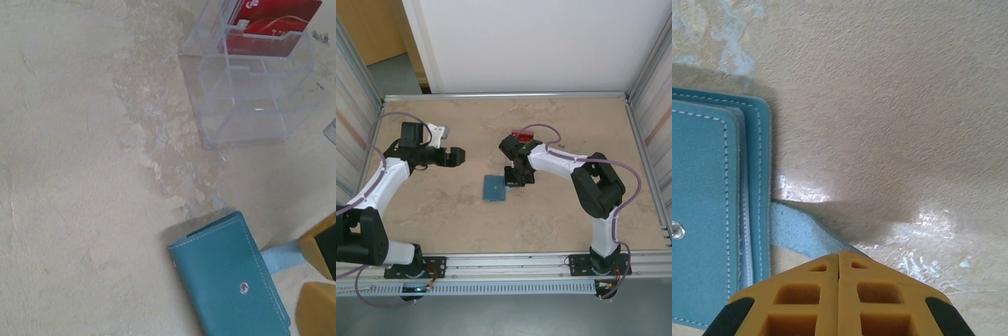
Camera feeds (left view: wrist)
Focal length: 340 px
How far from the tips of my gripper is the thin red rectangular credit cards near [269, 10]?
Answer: Around 10.8in.
